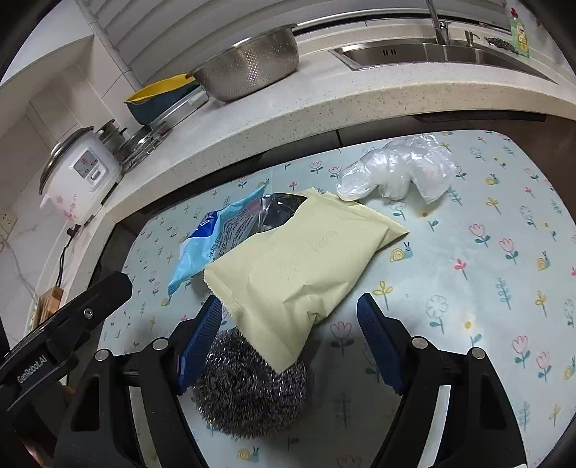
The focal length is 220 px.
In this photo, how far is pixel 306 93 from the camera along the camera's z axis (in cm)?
25.5

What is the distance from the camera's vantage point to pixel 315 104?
221 mm

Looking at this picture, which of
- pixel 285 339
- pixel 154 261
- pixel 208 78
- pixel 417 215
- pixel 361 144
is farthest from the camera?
pixel 208 78

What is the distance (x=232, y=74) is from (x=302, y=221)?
379 millimetres

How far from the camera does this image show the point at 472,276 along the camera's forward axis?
0.389ft

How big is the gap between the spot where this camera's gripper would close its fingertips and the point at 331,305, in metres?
0.025

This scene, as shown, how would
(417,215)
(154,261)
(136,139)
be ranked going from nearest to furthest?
(417,215)
(154,261)
(136,139)

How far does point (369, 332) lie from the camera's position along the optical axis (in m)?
0.096

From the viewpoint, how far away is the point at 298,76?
0.341m

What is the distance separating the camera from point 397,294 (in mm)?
139

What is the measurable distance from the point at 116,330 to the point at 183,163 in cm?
28.4

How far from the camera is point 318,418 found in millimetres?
110

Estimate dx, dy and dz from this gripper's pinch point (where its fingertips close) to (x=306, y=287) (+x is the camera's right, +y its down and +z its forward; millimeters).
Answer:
(9, -11, -5)

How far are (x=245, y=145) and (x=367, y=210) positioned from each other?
18.4 cm

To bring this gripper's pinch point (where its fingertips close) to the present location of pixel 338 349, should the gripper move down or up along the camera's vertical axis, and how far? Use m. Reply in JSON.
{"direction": "down", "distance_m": 0.035}

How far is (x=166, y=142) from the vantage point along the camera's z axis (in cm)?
46.1

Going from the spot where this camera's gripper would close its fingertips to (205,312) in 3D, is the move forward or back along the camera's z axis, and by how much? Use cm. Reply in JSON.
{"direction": "back", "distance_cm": 3.2}

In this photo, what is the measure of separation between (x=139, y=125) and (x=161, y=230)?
73.1cm

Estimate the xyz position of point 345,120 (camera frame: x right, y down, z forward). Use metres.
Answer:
(0.066, -0.145, 0.232)

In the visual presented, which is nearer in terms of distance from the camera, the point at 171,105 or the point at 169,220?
the point at 169,220

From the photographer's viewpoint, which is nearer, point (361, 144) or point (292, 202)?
point (292, 202)

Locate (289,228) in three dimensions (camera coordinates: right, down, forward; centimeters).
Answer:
(0.0, -1.0, 15.5)

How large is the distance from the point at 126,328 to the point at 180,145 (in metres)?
0.326

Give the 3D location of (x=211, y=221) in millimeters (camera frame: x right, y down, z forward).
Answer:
(-70, -18, 190)

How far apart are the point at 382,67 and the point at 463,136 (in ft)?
0.530

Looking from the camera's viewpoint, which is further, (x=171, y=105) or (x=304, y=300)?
(x=171, y=105)

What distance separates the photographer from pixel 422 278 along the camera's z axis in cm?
13.7
